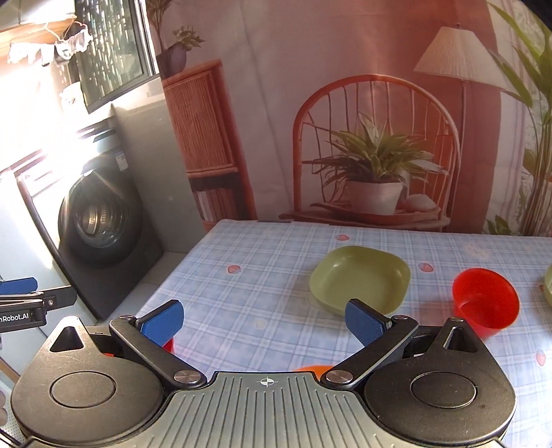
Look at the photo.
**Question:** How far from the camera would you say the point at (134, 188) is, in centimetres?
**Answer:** 125.2 cm

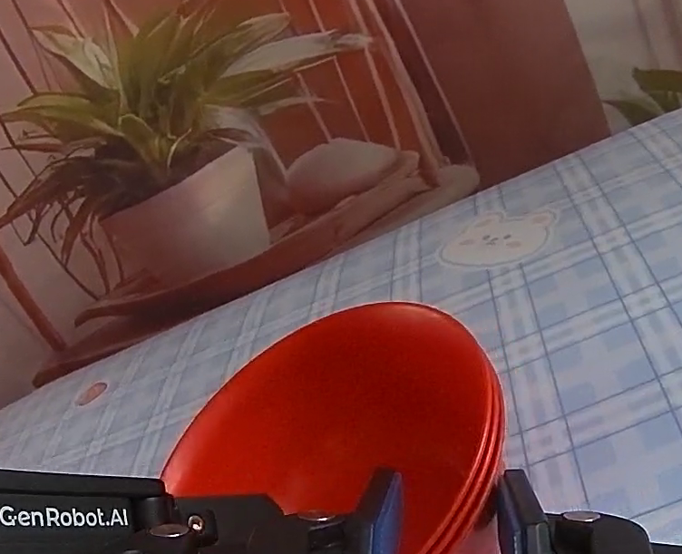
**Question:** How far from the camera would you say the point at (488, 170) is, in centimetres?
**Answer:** 52.6 cm

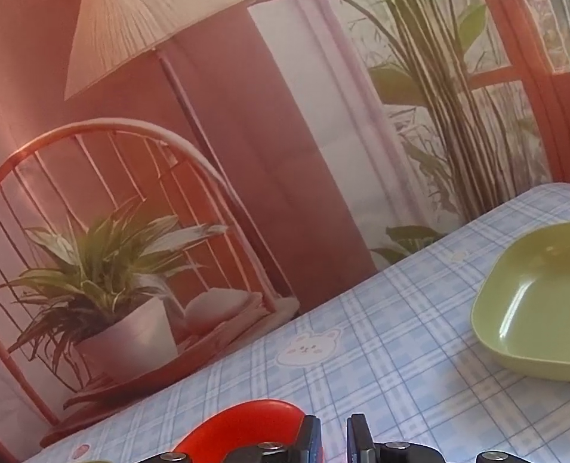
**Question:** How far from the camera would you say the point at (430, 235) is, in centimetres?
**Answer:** 57.3 cm

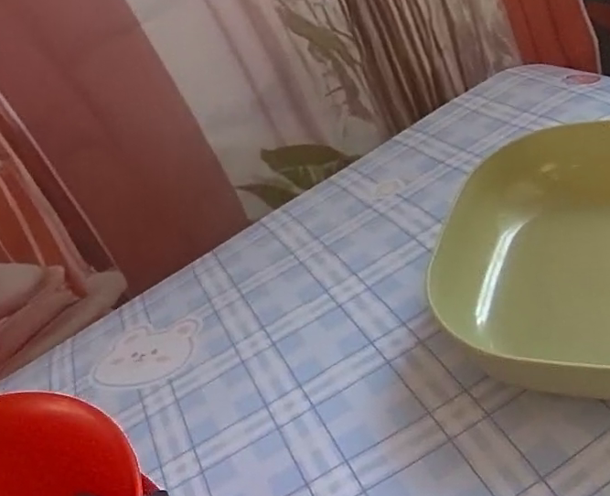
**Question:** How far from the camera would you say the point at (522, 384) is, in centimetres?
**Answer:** 21.8 cm

